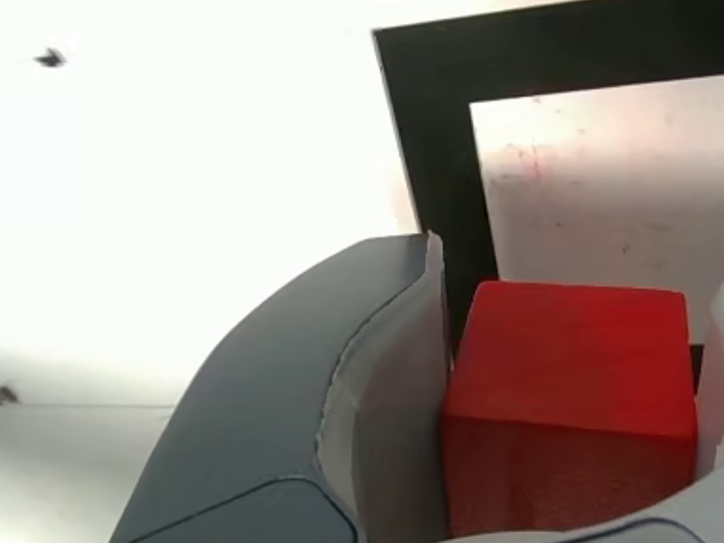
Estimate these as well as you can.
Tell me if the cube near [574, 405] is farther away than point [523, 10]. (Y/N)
N

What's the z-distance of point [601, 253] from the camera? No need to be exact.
17 centimetres

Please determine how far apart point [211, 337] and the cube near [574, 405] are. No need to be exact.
14 centimetres

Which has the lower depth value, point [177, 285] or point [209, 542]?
Point [209, 542]

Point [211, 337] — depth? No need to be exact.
23 centimetres

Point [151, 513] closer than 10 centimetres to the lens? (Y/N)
Y

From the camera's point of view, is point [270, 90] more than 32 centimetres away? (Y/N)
N

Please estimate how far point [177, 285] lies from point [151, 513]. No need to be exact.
15 centimetres

